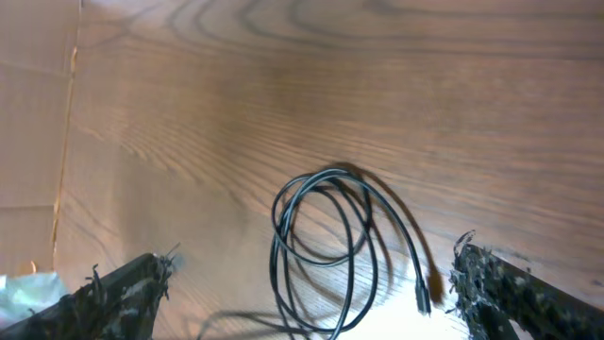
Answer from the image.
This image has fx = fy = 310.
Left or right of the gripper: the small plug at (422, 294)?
Going by the photo, right.
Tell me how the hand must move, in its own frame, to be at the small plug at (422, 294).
Move 10.3 cm right, 13.1 cm down and 11.9 cm forward.
